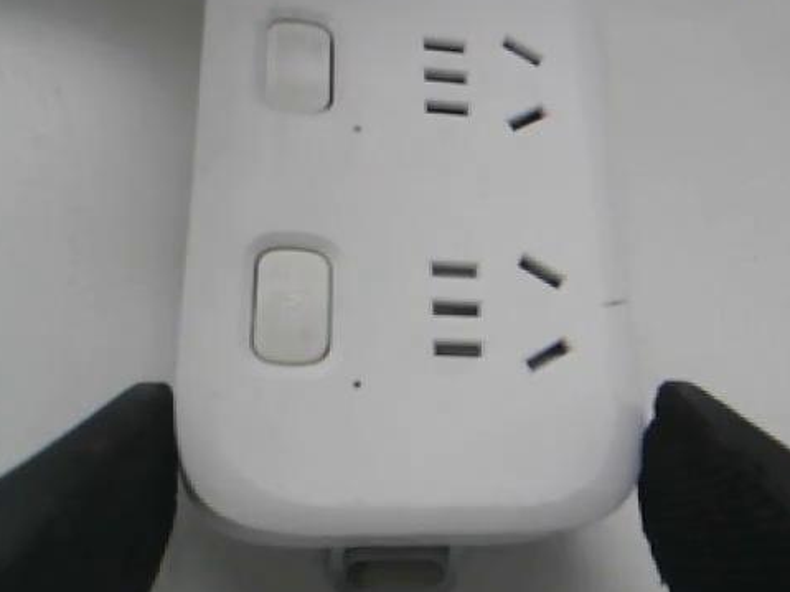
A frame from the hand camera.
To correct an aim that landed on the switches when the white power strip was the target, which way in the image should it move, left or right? right
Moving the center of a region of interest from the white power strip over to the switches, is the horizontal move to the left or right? left
